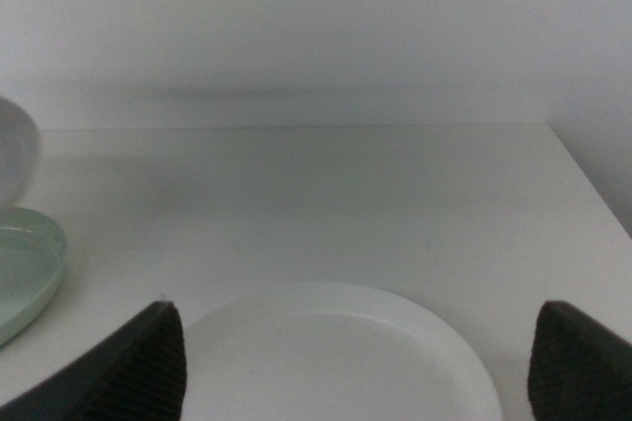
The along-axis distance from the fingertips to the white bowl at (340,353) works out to 17.8 cm.
